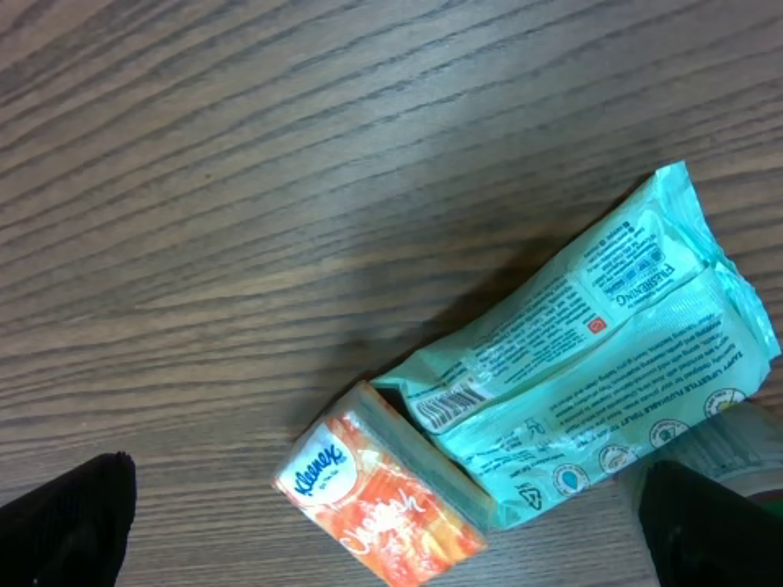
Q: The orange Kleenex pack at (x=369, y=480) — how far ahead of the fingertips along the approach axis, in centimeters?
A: Roughly 7.5cm
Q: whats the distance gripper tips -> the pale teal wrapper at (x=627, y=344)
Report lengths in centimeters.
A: Roughly 11.0cm
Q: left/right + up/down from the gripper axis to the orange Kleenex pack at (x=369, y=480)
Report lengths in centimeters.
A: 0.9cm left / 7.1cm down
